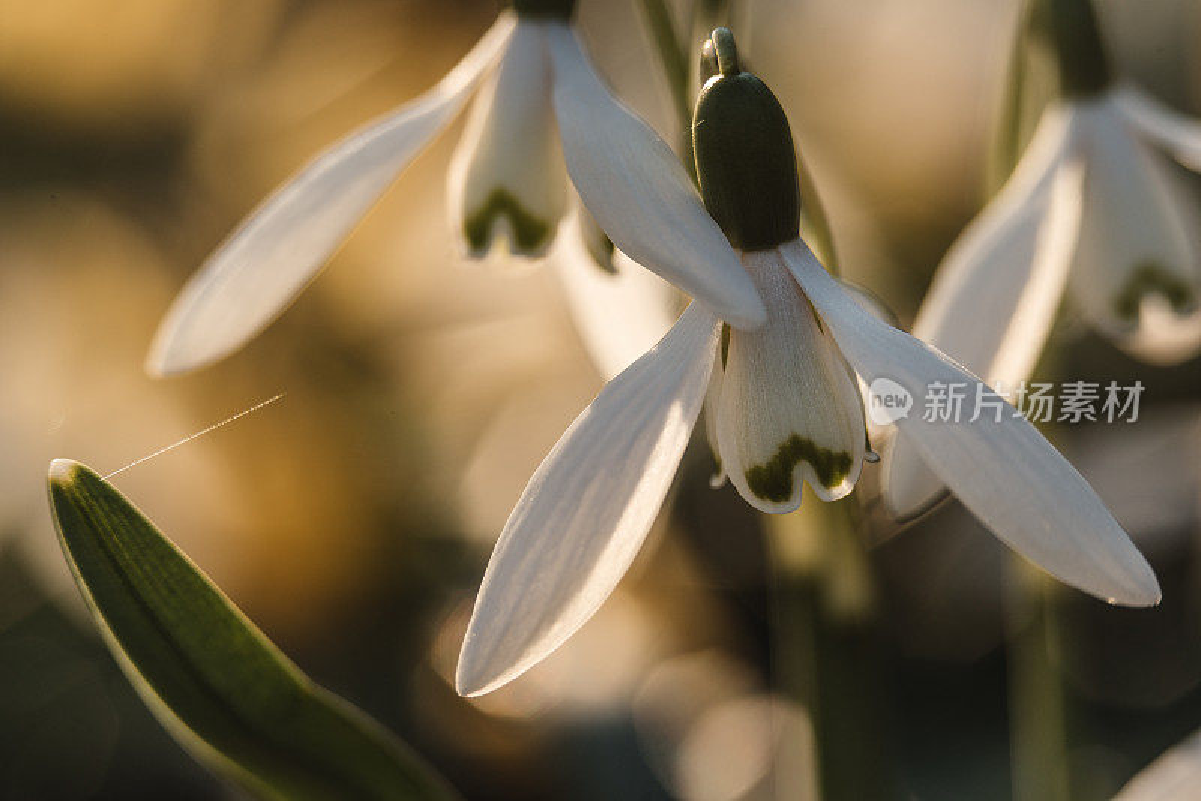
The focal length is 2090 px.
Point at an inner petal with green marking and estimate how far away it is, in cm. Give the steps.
Location: (787, 401)
Edges: (772, 251), (796, 506)
Size in pixels = √((796 − 772)² + (506 − 251)²) = 256 px
Real size ≈ 1.4 cm
Distance from the camera = focal length × real size / size in pixels = 2090 × 1.4 / 256 = 11.4 cm
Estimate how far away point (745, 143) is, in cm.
11.9
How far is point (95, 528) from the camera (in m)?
0.113
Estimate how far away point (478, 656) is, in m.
0.109
